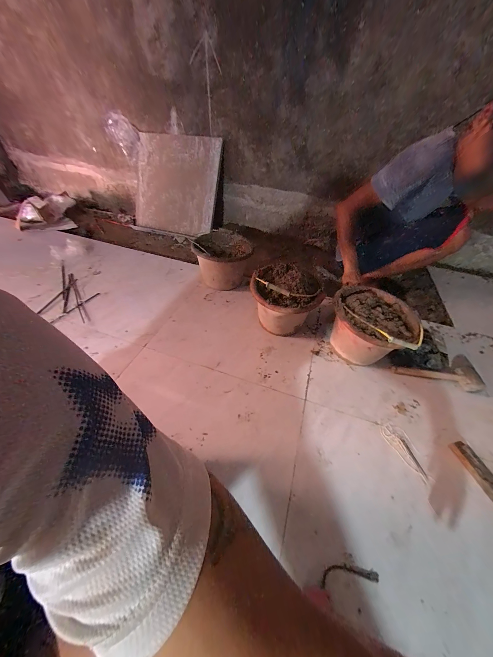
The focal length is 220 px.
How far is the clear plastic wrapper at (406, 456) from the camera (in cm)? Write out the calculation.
Edges: (381, 426), (429, 481)
Real span ≈ 20.5 cm
Apparent span = √((429 - 381)² + (481 - 426)²) = 73 px
Depth = focal length × real span / apparent span = 220 × 20.5 / 73 = 61.8 cm
